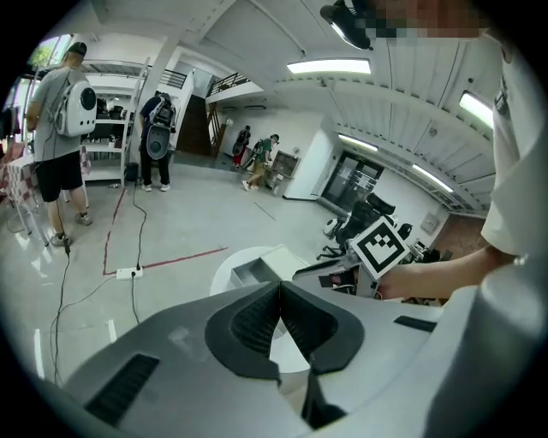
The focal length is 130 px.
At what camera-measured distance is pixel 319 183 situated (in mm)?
4804

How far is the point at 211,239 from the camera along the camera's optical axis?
53.45 inches

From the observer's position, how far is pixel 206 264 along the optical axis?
1055 mm

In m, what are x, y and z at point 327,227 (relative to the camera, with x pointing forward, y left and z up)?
(2.717, -1.129, -0.205)

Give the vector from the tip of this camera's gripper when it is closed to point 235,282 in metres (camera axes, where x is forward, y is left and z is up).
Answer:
(0.252, 0.132, -0.143)

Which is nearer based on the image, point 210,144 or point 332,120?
point 332,120

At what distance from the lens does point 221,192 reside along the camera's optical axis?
2.539m

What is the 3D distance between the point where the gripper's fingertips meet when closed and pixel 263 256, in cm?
35.0

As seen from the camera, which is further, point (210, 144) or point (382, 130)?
point (210, 144)

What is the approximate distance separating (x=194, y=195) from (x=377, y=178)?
5.804 metres

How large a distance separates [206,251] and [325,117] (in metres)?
4.098

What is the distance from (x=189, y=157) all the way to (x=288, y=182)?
2.828 m

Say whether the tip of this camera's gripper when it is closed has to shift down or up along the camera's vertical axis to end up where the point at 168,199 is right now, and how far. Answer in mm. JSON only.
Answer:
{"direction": "up", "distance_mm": 331}

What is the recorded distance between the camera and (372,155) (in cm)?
371.1

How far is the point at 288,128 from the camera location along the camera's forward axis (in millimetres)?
3421

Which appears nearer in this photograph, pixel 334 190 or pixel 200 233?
pixel 200 233

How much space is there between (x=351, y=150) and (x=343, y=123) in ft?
5.272

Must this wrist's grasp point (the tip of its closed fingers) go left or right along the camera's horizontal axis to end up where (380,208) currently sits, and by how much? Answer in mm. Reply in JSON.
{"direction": "right", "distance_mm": 1133}

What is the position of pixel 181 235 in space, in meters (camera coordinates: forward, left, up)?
(1.195, 0.997, -0.182)

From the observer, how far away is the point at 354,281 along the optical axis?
0.579 feet

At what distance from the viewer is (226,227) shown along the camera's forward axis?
1.643m

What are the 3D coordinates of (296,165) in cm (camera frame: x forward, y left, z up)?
(343.4, -57.9, 148.4)

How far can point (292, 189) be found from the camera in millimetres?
3802

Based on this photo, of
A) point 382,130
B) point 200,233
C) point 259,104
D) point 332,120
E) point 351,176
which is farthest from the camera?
point 351,176

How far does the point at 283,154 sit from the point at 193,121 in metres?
3.850

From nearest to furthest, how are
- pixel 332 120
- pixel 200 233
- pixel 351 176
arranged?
1. pixel 200 233
2. pixel 332 120
3. pixel 351 176

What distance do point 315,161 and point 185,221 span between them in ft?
12.486
